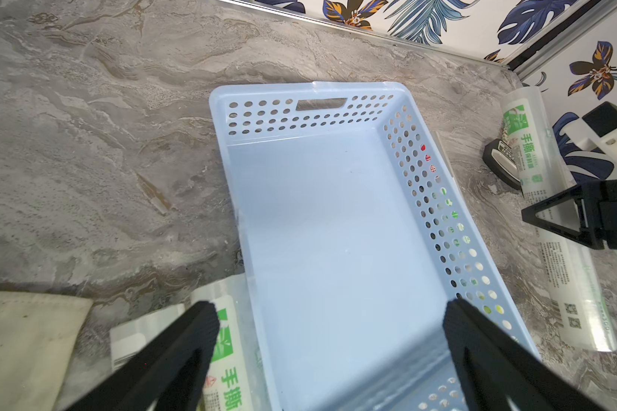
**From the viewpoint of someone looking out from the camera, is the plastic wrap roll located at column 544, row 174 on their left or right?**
right

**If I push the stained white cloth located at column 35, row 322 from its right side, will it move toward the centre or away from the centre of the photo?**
away from the centre

